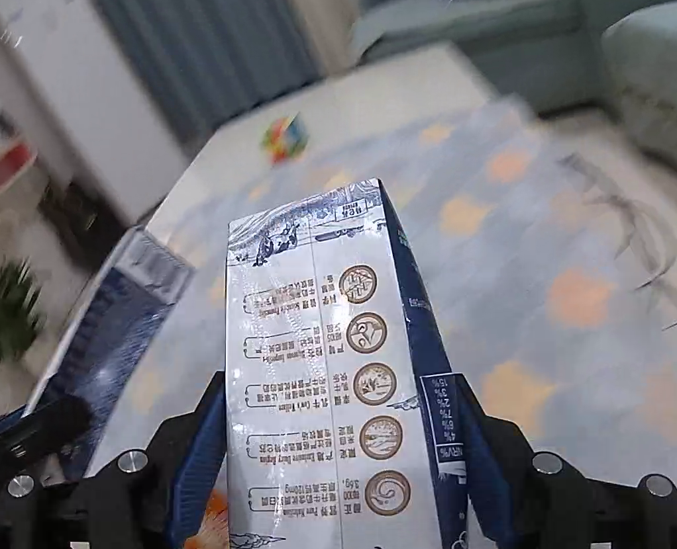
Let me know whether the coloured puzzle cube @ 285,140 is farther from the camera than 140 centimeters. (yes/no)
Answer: No.
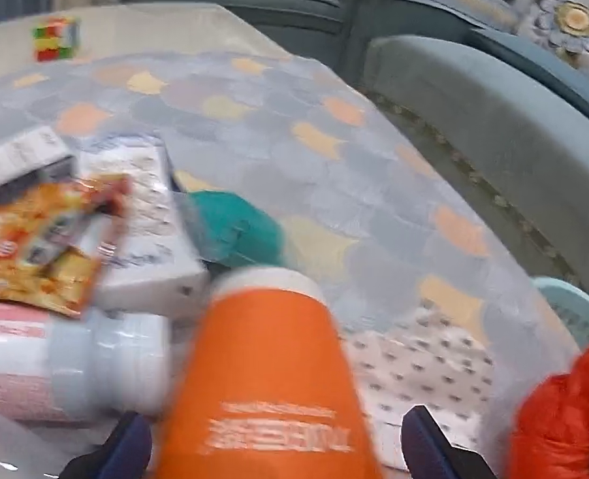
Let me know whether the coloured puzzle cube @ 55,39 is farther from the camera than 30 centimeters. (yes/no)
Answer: Yes.
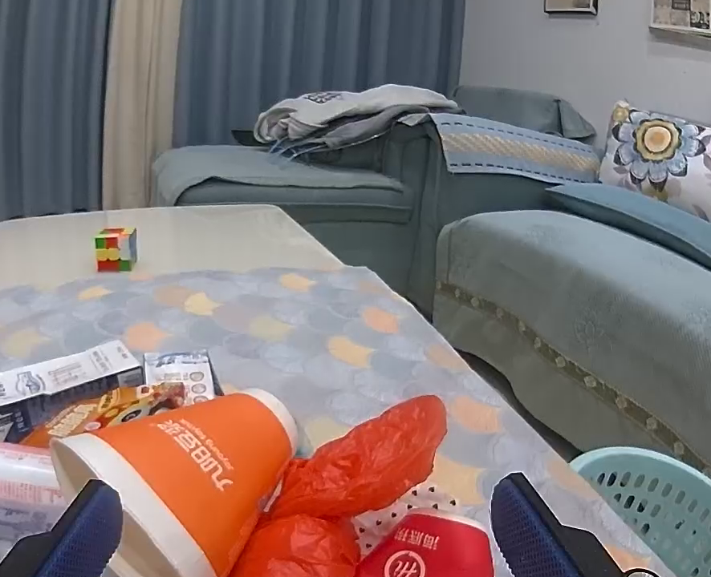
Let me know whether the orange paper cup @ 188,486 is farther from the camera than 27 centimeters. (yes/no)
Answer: No.
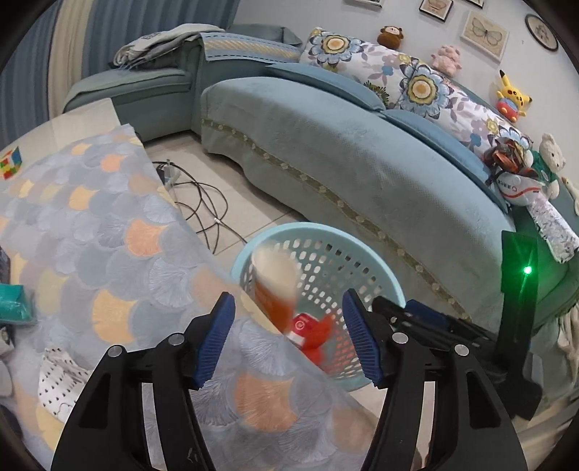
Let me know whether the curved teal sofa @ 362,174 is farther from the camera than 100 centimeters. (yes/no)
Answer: No.
